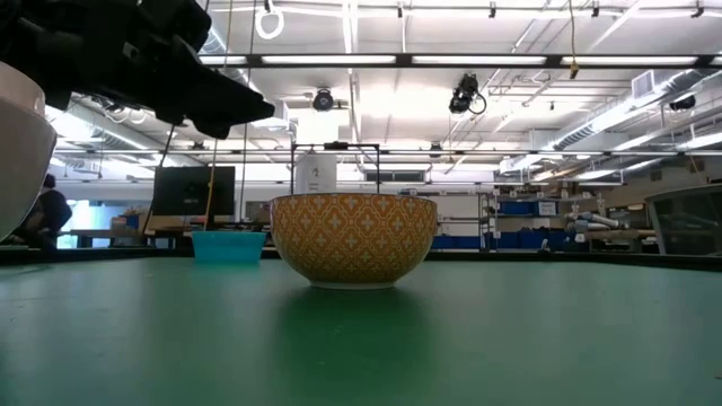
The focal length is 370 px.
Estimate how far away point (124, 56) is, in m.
0.267
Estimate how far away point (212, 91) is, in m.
0.305
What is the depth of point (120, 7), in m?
0.244
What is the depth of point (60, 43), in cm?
31.9
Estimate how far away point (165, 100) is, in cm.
29.2
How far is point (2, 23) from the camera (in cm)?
32.2
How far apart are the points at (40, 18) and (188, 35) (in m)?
0.128
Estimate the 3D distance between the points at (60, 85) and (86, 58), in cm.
13.2
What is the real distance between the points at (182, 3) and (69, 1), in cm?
10.0
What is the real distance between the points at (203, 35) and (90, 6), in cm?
9.2
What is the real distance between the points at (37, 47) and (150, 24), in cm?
13.4
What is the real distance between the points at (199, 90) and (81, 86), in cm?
11.8
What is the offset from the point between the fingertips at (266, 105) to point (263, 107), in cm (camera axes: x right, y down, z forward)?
-0.7, -0.2, 1.5
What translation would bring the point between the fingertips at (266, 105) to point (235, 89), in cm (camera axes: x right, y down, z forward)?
-2.1, -0.7, -2.2
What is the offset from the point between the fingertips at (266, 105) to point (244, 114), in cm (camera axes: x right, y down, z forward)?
-2.6, 0.4, 1.8
